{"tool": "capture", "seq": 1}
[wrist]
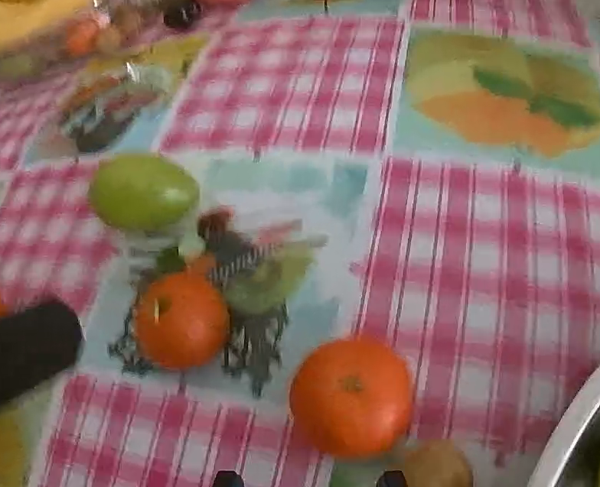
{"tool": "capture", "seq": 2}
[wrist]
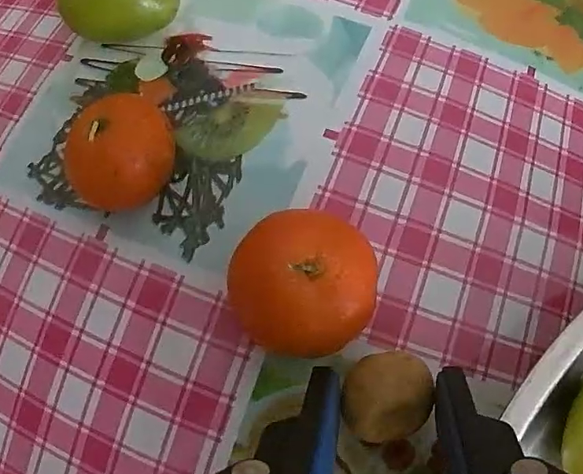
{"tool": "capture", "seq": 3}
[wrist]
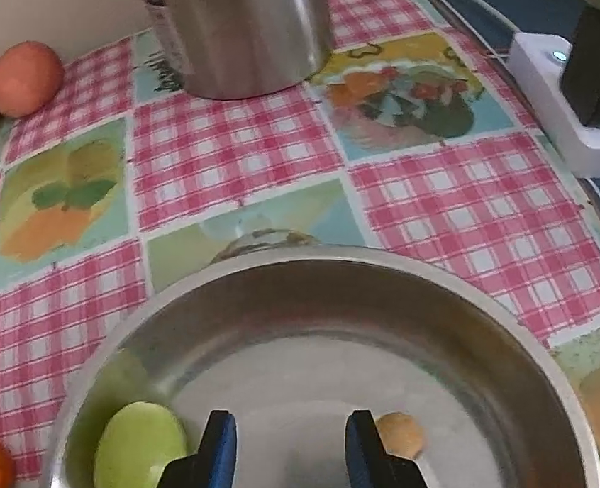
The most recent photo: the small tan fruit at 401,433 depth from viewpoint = 6.0 in
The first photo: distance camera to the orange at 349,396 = 5.0 in
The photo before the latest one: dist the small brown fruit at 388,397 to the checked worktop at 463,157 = 3.5 in
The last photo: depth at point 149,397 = 7.1 in
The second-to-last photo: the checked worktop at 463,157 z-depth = 6.2 in
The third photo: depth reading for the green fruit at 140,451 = 5.8 in
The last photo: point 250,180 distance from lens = 9.6 in
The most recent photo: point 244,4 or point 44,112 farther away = Point 44,112
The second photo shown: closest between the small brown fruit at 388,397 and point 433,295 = The small brown fruit at 388,397
